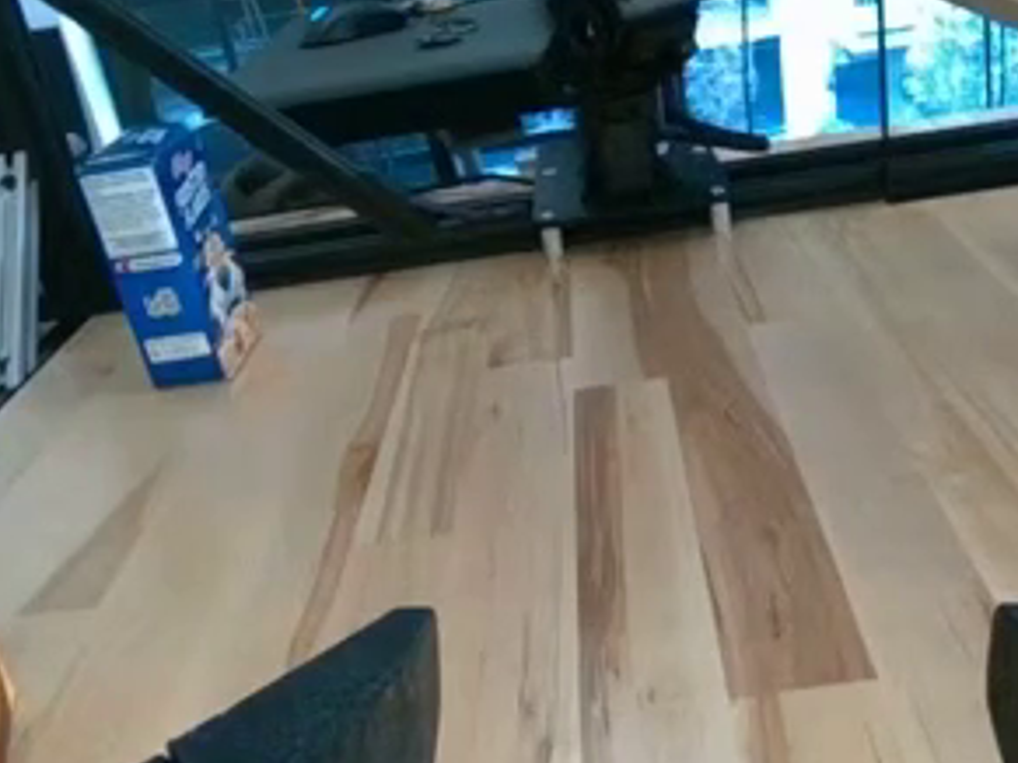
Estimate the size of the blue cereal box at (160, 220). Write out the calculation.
Actual size ≈ 12.7 cm
Edge pixels: (132, 135), (212, 378)
Size in pixels = √((212 − 132)² + (378 − 135)²) = 256 px
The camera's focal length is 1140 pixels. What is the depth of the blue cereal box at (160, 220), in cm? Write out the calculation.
Distance from the camera = focal length × actual size / size in pixels = 1140 × 12.7 / 256 = 56.6 cm
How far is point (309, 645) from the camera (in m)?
0.387
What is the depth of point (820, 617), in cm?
36.3
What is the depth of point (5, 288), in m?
0.672
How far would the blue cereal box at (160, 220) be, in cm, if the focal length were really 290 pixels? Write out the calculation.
Distance from the camera = focal length × actual size / size in pixels = 290 × 12.7 / 256 = 14.4 cm
